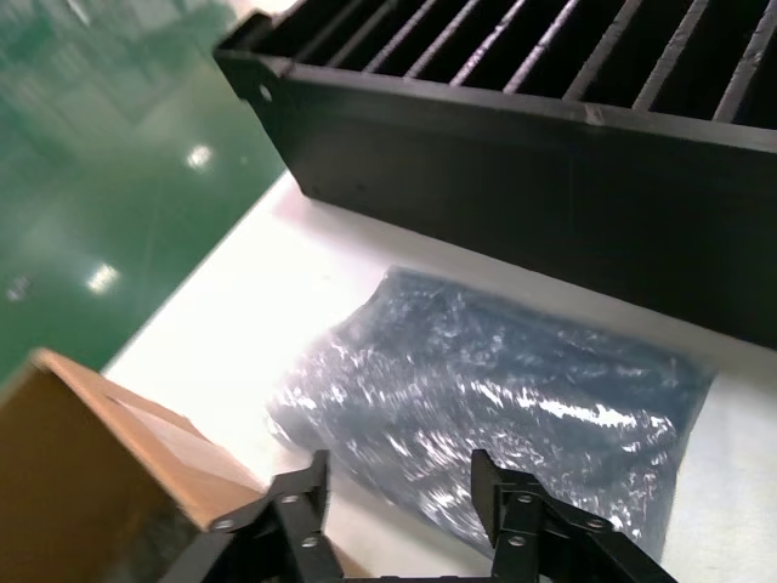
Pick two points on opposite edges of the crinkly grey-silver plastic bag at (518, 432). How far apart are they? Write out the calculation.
True span: about 25.9 cm
Edge pixels: (298, 363), (674, 482)
Apparent span = sqrt((674 - 298)^2 + (482 - 363)^2) = 394 px
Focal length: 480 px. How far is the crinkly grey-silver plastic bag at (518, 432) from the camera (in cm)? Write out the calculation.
Distance = focal length * true span / apparent span = 480 * 25.9 / 394 = 31.6 cm
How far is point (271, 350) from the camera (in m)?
0.389
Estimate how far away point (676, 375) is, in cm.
29.3
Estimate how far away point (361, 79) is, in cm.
30.4
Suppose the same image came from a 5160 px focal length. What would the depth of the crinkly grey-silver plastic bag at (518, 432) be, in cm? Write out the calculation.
Distance = focal length * true span / apparent span = 5160 * 25.9 / 394 = 339.2 cm
